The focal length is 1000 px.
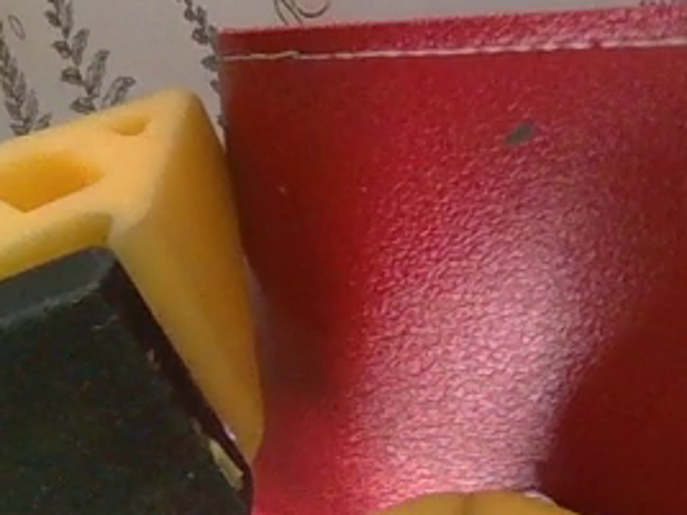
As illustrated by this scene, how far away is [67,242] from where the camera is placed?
9.0 cm

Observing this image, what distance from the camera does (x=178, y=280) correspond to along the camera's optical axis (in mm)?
91

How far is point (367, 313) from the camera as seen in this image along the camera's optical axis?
0.10 metres

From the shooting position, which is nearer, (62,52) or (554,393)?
(554,393)

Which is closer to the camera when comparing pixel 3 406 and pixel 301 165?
pixel 3 406

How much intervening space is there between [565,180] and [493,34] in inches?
0.54

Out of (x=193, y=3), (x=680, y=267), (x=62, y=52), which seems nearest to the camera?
(x=680, y=267)

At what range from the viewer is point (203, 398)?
0.10m

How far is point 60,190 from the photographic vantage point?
0.10 meters

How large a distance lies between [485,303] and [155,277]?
2.9cm

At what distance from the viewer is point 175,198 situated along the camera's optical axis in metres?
0.10

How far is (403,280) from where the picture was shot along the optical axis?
0.319 feet

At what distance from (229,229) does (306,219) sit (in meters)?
0.01

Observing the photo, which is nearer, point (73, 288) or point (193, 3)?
point (73, 288)

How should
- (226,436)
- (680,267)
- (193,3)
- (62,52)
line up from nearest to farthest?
(680,267) → (226,436) → (193,3) → (62,52)

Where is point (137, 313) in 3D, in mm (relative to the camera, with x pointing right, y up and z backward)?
(-17, -5, -87)

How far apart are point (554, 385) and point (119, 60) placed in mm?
95

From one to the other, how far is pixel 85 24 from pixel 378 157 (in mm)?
82

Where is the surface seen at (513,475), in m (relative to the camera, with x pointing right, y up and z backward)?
(0.016, -0.020, -0.096)

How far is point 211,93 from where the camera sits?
0.467 feet

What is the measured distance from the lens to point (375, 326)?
10.1 centimetres

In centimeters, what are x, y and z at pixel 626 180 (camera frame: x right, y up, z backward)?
(2.3, 0.6, -7.8)

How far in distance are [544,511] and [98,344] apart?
39 millimetres
